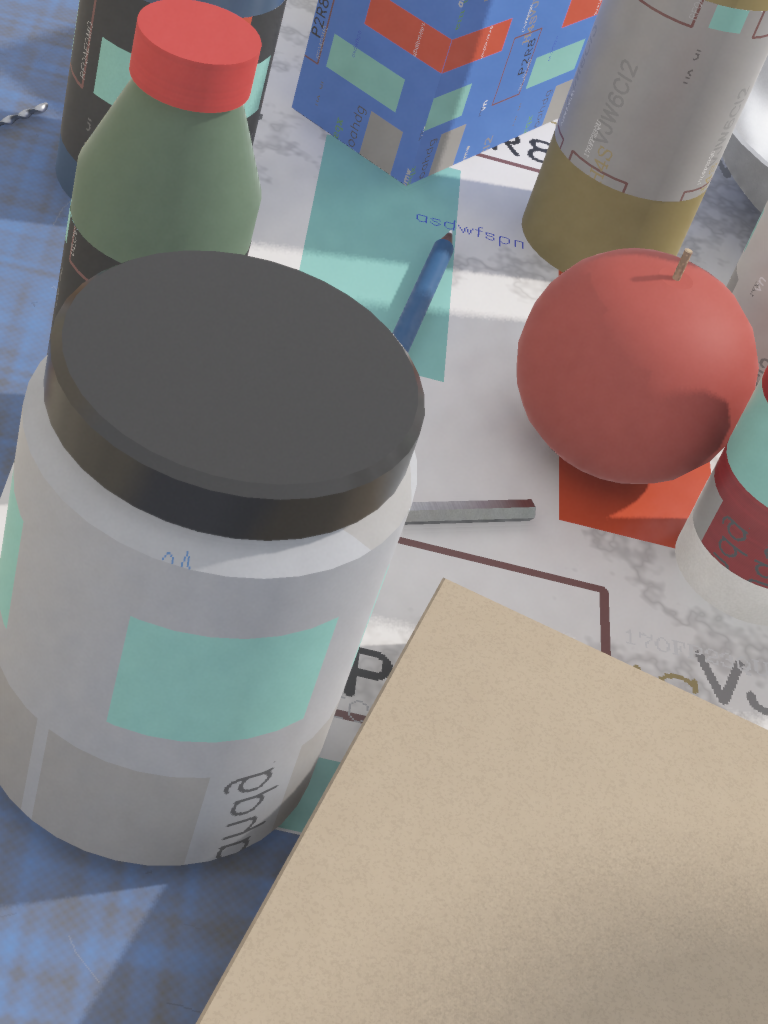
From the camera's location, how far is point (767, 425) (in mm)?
474

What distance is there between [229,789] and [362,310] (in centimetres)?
10.9

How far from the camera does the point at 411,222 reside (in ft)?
2.041

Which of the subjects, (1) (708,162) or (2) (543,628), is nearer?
(2) (543,628)

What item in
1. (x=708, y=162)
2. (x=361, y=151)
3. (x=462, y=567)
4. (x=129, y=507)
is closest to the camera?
(x=129, y=507)

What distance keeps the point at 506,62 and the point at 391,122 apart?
0.169 ft

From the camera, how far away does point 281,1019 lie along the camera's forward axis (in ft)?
1.121

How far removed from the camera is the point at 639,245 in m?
0.611

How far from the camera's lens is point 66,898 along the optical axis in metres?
0.382

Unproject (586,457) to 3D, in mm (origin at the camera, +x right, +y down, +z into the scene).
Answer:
(62, -17, 514)

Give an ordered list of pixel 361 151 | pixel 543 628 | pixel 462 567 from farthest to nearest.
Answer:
pixel 361 151
pixel 462 567
pixel 543 628

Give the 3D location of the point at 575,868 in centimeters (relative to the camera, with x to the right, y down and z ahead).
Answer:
(4.4, 8.2, 38.9)

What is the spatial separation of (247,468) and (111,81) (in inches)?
10.53

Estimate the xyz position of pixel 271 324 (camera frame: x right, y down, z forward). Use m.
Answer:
(-0.023, -0.039, 0.349)

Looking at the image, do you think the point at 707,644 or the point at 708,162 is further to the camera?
the point at 708,162

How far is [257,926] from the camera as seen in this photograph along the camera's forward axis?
14.01 inches

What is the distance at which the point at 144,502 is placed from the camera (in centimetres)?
31.7

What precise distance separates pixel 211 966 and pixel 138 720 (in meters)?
0.066

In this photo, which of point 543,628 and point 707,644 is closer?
point 543,628

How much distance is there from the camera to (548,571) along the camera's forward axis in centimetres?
50.2

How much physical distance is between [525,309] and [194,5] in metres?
0.218

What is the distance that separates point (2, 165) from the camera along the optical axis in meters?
0.583

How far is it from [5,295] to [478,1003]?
0.283 meters
